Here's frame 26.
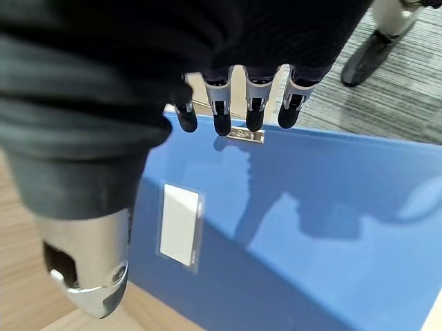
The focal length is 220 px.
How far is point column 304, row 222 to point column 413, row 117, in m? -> 0.571
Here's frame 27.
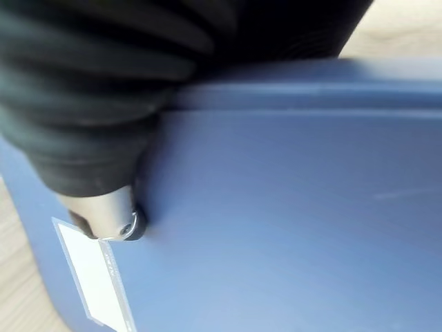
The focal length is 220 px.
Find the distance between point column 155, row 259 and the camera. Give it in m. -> 0.109
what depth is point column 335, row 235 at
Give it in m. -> 0.067
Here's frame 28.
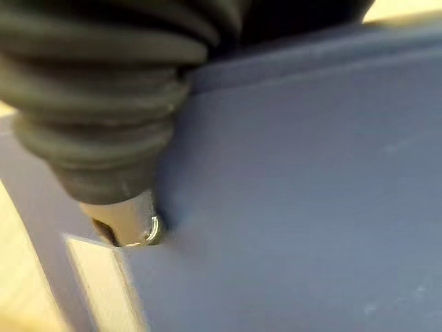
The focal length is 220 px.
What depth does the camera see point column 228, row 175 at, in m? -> 0.071
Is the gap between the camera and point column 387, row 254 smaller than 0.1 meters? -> Yes.
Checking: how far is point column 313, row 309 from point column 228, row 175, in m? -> 0.057
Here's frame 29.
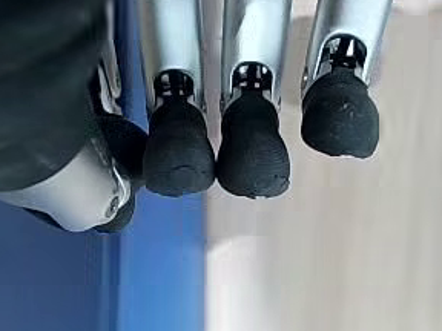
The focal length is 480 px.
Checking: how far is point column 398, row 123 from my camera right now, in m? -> 0.163
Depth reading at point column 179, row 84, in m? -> 0.116
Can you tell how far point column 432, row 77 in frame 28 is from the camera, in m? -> 0.048
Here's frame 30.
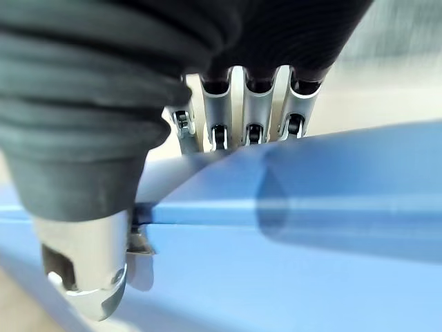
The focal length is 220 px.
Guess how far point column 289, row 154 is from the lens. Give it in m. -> 0.085
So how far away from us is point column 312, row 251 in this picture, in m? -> 0.064
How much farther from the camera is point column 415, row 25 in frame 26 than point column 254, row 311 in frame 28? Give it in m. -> 0.421
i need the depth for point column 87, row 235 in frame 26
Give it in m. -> 0.052
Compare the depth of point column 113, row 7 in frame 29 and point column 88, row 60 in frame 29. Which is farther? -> point column 113, row 7 in frame 29
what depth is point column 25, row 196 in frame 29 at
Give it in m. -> 0.085
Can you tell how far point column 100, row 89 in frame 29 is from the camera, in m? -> 0.115
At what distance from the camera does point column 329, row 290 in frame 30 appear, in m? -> 0.072
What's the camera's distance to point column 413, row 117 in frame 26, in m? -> 0.534
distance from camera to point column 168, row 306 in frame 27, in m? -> 0.122
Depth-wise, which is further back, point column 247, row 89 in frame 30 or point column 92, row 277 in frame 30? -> point column 247, row 89 in frame 30
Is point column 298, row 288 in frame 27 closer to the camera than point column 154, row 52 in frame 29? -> Yes.
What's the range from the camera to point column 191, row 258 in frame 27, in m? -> 0.097
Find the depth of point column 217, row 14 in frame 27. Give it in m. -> 0.055
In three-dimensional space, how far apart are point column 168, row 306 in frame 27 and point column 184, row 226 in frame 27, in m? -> 0.060
